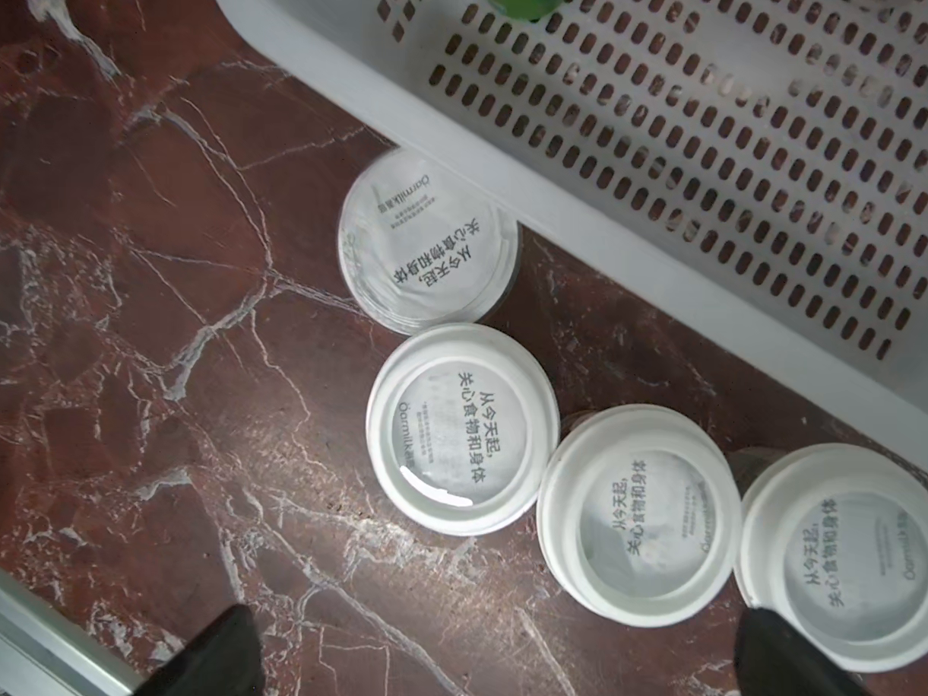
Q1. if the hand moves 4 cm straight ahead, does it still fall short of the loose cups near (460, 430)
Reply YES or NO.
A1. YES.

Q2. Does the direction the gripper faces take it within 1 cm of the loose cups near (460, 430)? Reply YES or NO.
A2. NO.

